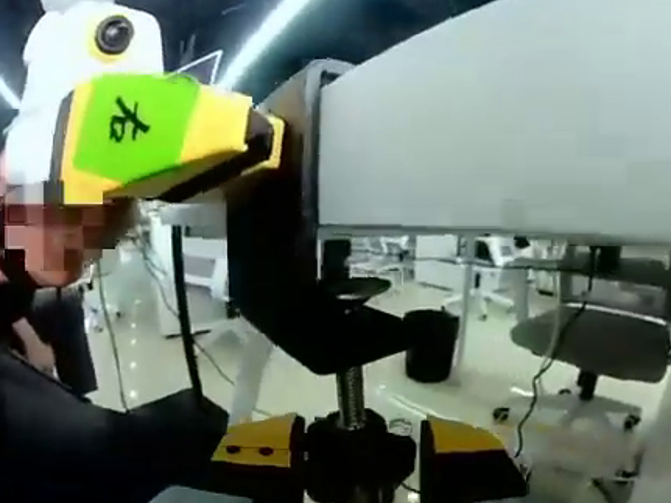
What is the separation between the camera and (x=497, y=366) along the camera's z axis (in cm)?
132.5

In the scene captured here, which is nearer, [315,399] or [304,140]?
[304,140]

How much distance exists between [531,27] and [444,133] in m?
0.015

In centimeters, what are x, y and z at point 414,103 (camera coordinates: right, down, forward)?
(0.9, -1.7, 3.4)

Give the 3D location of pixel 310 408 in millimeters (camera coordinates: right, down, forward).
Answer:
(-100, 572, 1104)

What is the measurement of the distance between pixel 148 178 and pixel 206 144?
1.3 cm

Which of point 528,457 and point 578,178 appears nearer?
point 578,178

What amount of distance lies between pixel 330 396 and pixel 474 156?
4.239 feet

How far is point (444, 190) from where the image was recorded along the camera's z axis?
0.032 m

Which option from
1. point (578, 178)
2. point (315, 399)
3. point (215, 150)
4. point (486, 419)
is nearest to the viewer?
point (578, 178)

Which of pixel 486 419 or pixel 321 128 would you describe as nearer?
pixel 321 128

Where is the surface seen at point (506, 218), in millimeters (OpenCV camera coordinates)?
(15, -3, 26)

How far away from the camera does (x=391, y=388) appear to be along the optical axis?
1238mm

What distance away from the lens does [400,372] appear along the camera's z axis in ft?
4.495

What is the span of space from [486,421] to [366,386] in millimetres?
507

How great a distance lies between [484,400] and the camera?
107.1cm

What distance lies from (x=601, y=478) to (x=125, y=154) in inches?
43.86

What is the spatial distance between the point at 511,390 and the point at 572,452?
17.48 inches

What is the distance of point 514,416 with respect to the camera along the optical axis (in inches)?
36.79

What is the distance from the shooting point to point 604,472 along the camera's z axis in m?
0.534

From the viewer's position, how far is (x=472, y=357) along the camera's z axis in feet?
4.795

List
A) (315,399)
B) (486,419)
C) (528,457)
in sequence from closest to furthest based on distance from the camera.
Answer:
(528,457) < (486,419) < (315,399)

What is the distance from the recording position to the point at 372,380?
1.313m
